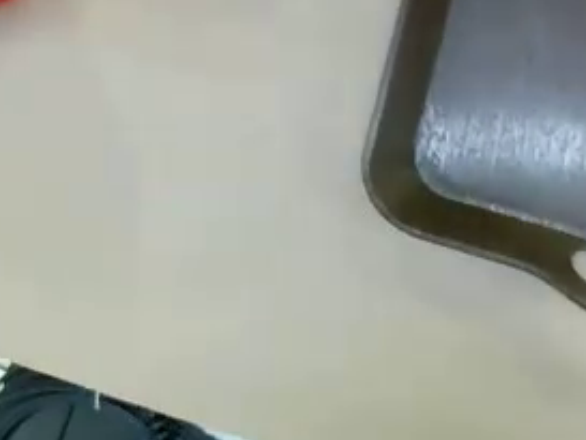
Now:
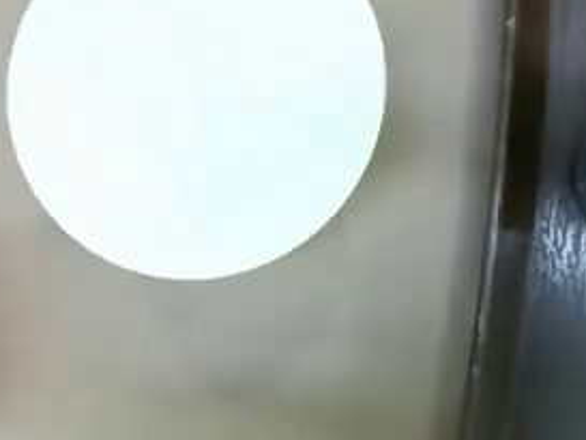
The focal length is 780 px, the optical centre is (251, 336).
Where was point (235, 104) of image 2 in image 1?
out of view
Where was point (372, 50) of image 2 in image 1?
out of view
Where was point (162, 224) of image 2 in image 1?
out of view
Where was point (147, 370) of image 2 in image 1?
out of view
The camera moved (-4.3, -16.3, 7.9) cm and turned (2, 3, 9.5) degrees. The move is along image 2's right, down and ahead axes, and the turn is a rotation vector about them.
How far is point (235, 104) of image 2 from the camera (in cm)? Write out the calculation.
Same point in image 1: out of view, so can't triangulate
Depth by eye: about 21.4 cm
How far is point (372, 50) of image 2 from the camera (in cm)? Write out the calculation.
Same point in image 1: out of view, so can't triangulate
Depth by eye: about 20.4 cm
